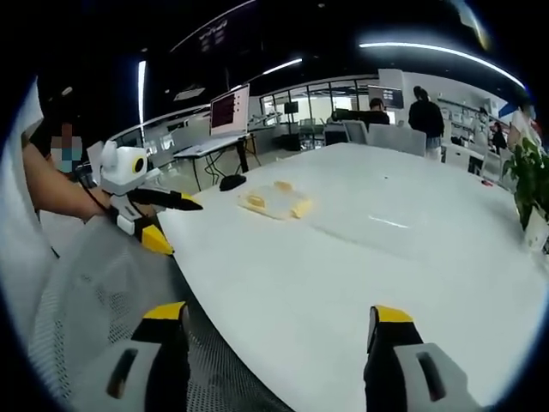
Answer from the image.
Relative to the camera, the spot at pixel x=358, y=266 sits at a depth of 23.1 cm.
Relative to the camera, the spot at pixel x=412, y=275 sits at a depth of 19.2 cm.
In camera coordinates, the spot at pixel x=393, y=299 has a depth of 17.1 cm.
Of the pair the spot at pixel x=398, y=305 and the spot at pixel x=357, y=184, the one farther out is the spot at pixel x=357, y=184.
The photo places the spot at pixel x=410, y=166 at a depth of 57.4 cm.
